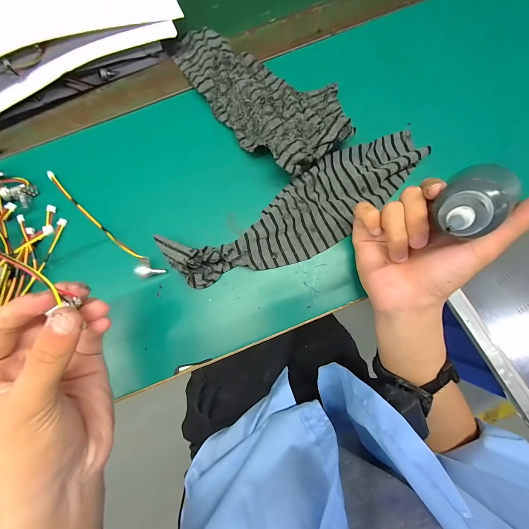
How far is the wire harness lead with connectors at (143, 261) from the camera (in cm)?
27.9
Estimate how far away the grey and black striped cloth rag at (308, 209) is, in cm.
27.3
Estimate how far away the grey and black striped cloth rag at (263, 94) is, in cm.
28.8
